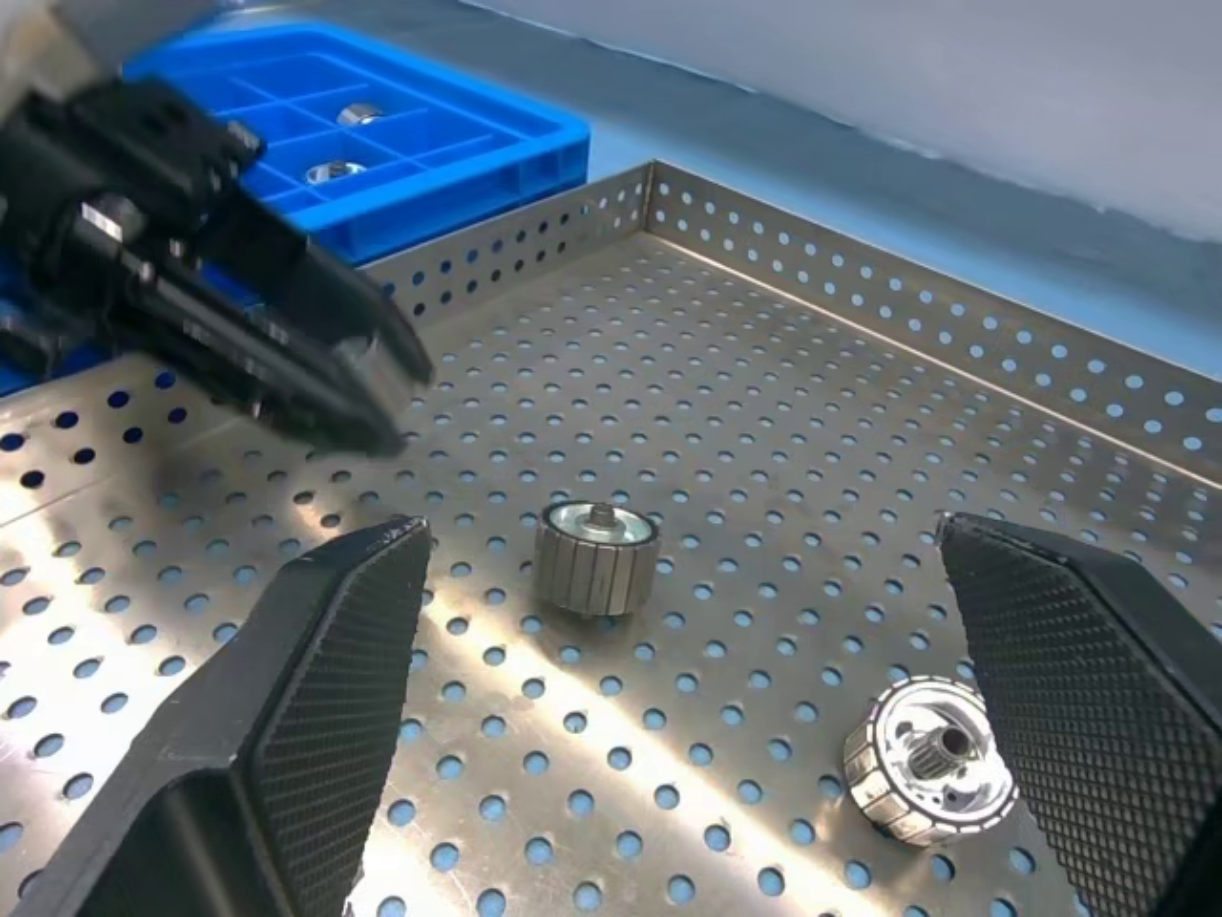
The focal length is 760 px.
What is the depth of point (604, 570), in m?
0.22
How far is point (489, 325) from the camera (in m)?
0.36
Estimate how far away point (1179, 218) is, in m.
0.54
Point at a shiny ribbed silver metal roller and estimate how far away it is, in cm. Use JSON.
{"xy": [596, 549], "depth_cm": 21.5}
